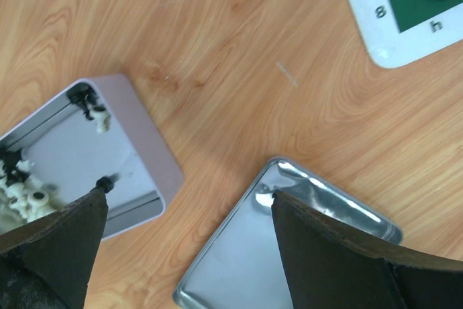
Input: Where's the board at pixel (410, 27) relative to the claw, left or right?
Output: right
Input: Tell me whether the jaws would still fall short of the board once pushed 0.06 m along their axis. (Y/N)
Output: Y
